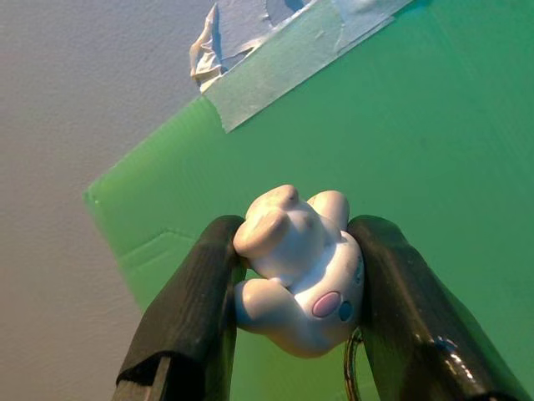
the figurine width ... 2.5 cm
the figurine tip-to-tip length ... 3.8 cm
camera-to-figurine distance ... 7.6 cm
